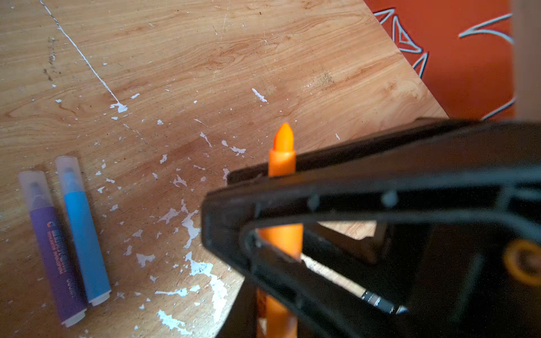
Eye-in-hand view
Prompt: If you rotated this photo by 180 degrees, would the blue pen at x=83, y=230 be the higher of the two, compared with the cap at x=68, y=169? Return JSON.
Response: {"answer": "yes"}

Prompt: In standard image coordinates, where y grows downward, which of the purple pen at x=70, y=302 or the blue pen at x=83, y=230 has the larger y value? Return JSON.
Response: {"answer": "the purple pen"}

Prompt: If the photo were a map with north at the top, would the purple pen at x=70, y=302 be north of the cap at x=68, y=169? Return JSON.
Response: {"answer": "no"}

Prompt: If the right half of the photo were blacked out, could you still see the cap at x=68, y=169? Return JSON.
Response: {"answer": "yes"}

